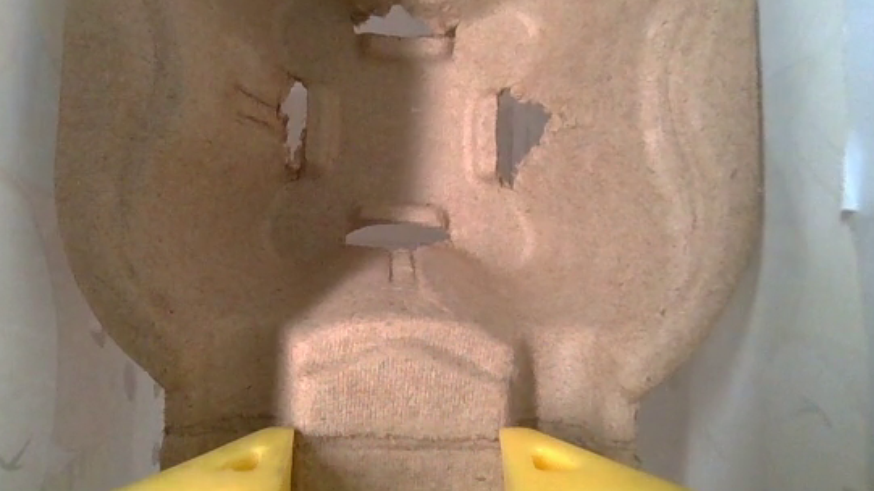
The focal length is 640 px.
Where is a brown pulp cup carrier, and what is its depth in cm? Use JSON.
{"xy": [411, 120], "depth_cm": 12.8}
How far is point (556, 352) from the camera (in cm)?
9.7
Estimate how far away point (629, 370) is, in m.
0.09
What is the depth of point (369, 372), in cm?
8.9
